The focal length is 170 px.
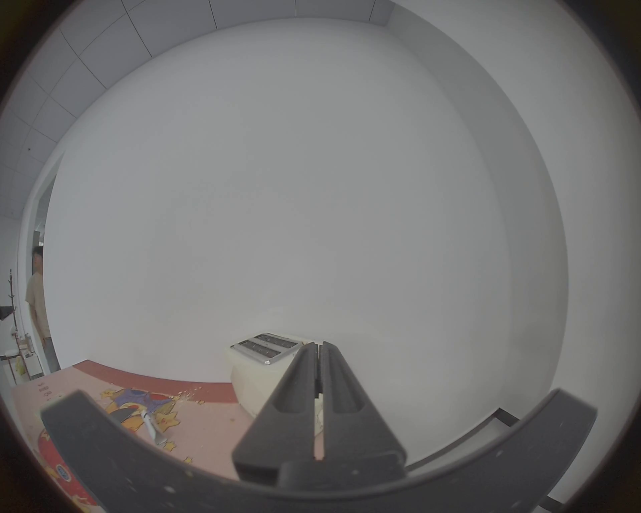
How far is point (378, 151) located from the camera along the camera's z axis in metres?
0.442

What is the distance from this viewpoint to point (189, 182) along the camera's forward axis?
451mm

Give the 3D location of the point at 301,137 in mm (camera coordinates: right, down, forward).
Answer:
(-56, -355, 453)

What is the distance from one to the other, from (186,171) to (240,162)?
0.203 m

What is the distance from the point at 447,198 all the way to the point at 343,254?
357 millimetres

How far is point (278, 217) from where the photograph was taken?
461 mm

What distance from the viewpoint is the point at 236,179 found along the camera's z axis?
18.00 inches

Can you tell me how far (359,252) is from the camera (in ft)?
1.466

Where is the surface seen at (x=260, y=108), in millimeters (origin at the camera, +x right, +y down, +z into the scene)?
(-200, -495, 453)

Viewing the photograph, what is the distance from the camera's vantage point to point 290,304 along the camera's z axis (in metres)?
0.471

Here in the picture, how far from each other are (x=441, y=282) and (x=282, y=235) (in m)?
0.457

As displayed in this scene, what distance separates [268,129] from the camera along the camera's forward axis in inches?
17.86

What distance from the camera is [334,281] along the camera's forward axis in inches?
17.85

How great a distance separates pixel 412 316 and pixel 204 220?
65.6cm
